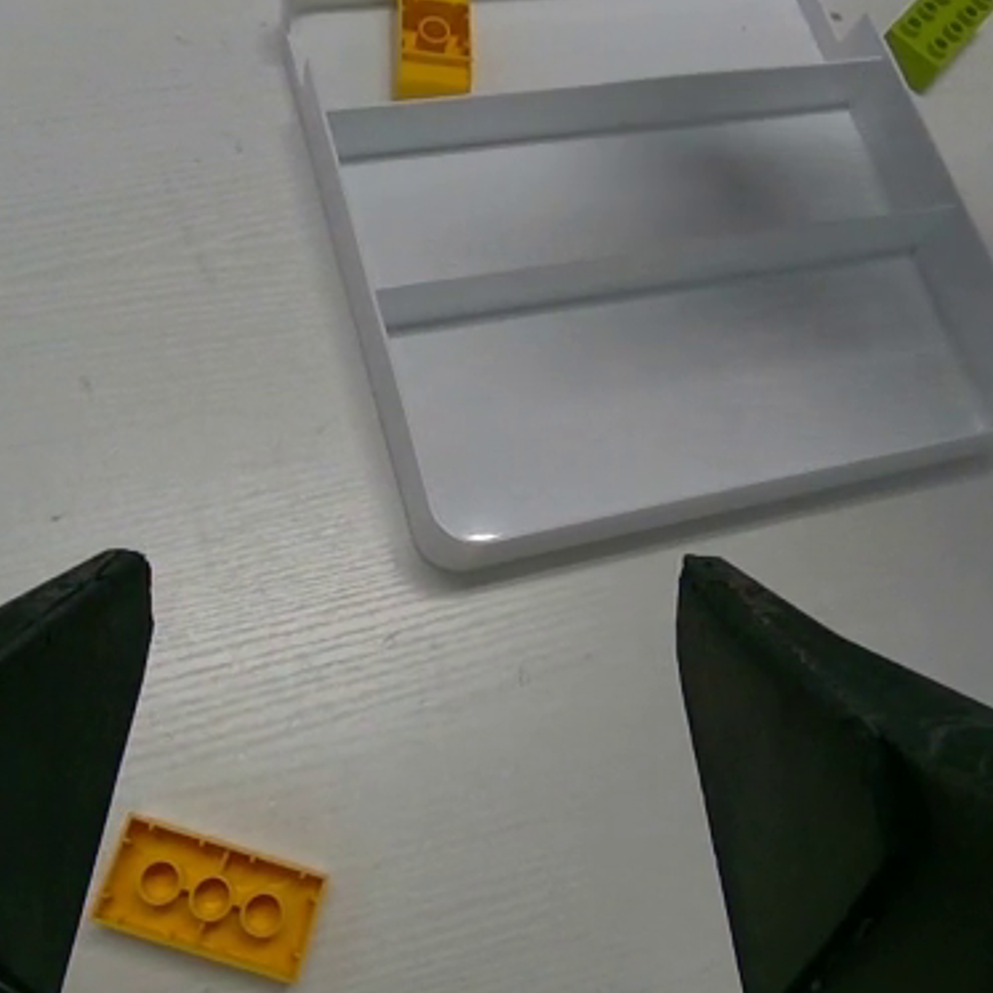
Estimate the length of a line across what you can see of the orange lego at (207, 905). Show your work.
Physical span ≈ 3.3 cm
Opposite edges: (193, 952), (227, 845)
Apparent span = √((227 − 193)² + (952 − 845)²) = 112 px
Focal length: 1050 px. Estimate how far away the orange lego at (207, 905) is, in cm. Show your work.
Depth = focal length × physical span ÷ apparent span = 1050 × 3.3 ÷ 112 = 30.9 cm
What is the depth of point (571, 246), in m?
0.44
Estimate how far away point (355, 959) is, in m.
0.33
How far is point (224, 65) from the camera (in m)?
0.44
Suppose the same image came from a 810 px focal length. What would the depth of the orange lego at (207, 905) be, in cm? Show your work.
Depth = focal length × physical span ÷ apparent span = 810 × 3.3 ÷ 112 = 23.9 cm
